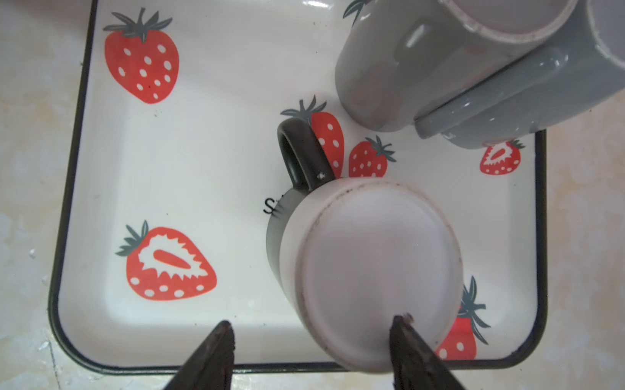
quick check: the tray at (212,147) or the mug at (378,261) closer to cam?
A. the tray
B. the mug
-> B. the mug
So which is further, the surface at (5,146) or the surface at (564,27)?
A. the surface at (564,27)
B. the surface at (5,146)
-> B. the surface at (5,146)
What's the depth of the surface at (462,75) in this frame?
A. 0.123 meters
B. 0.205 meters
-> A. 0.123 meters
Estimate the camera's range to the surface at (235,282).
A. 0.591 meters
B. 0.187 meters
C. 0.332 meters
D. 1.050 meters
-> B. 0.187 meters
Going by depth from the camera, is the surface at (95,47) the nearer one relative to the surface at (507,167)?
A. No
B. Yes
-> B. Yes
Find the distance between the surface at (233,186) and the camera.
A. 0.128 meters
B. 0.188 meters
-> B. 0.188 meters
